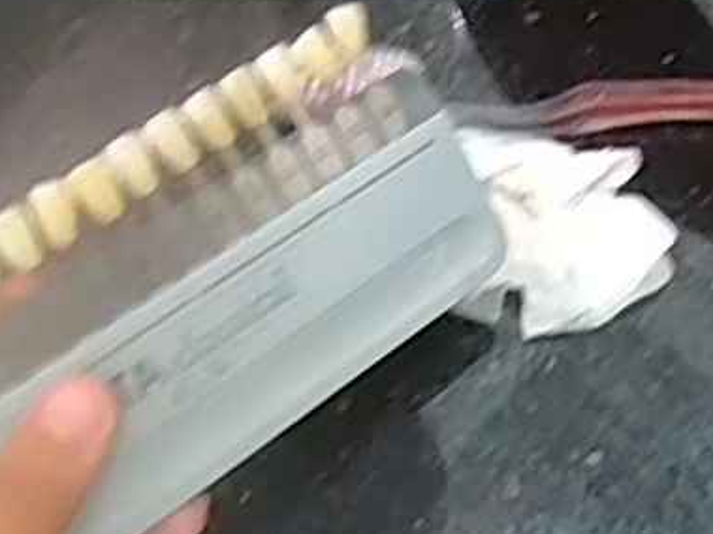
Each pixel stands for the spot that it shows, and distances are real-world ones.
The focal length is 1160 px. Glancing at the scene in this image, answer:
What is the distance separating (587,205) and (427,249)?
0.178 feet

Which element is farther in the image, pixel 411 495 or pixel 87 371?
pixel 411 495

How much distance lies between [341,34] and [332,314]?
0.188 ft

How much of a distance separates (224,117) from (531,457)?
106 mm

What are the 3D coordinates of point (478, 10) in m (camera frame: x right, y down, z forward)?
(0.033, -0.070, 0.316)

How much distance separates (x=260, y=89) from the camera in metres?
0.233

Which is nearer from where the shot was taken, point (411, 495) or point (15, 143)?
point (411, 495)

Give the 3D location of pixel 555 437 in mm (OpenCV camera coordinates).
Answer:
(47, 40, 270)

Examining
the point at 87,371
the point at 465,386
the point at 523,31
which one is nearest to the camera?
the point at 87,371

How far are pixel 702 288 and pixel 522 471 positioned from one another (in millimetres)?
64

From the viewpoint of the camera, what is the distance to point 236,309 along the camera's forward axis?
9.28 inches

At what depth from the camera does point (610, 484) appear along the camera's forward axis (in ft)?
0.870

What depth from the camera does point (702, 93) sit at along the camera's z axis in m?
0.293

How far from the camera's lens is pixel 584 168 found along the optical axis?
28.2 cm

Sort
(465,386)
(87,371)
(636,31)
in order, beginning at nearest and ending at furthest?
(87,371)
(465,386)
(636,31)

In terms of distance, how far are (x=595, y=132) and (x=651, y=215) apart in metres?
0.030

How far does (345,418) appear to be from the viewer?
0.280m

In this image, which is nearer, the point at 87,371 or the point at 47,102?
the point at 87,371

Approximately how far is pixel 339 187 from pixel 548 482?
85 millimetres

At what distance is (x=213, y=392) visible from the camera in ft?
0.772

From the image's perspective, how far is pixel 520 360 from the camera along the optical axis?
27.7 cm

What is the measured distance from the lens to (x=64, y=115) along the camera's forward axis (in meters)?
0.317

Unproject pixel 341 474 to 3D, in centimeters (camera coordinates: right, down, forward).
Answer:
(-0.3, 4.8, 27.2)
